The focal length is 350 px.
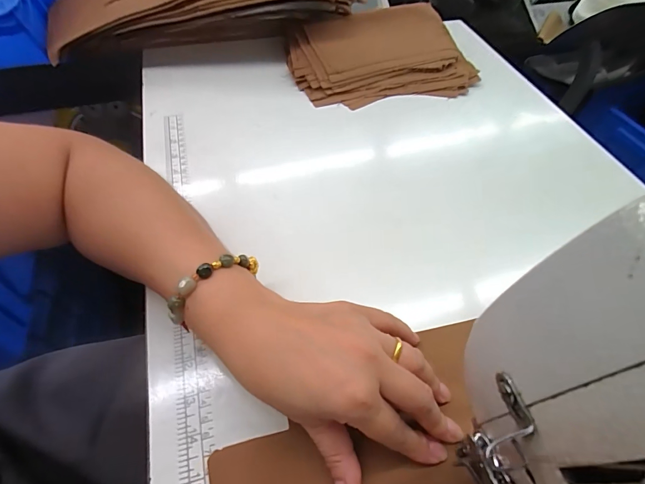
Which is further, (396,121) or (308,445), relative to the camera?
(396,121)

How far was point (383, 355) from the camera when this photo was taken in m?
0.215

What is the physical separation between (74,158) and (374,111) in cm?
34.5

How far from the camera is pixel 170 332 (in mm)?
274

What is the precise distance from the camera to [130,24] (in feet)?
1.418

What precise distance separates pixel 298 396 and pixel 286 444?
0.056 m

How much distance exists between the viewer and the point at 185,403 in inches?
9.77

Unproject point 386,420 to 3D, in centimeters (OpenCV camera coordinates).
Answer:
(3.7, 10.4, 20.7)

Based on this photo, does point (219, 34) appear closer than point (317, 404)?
No

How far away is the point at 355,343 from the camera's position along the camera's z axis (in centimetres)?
21.3

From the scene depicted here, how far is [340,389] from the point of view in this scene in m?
0.196

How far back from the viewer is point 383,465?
23.0cm

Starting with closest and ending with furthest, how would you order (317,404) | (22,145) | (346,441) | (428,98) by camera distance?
(317,404)
(346,441)
(22,145)
(428,98)

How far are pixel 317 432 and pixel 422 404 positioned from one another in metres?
0.067

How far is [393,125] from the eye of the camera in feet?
1.583

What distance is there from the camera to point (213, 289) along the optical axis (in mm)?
233

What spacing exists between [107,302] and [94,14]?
0.576 metres

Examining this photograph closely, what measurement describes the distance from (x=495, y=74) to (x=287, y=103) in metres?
0.314

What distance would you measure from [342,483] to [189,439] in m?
0.104

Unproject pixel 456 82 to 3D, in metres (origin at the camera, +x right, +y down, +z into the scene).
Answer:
(0.187, -0.224, 0.484)

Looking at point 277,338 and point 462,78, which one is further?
point 462,78

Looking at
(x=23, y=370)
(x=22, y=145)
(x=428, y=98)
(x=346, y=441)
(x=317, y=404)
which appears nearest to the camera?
(x=317, y=404)

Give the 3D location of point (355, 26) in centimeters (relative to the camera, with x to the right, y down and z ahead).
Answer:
(4.7, -30.8, 49.3)
